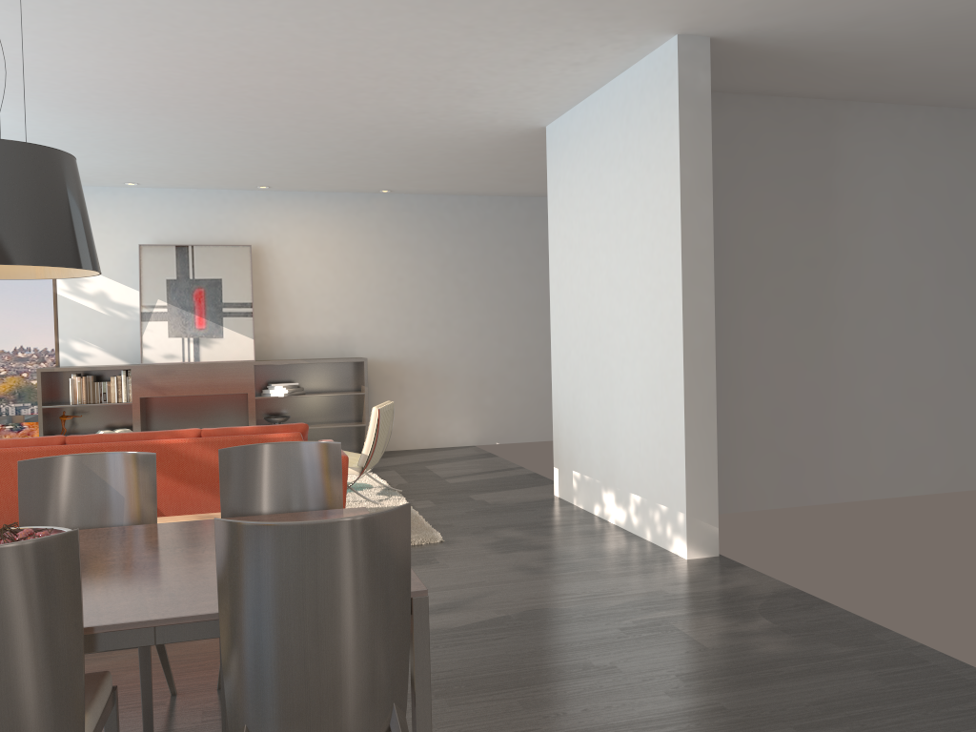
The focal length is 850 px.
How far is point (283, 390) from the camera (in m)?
9.521
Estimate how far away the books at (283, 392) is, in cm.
954.2
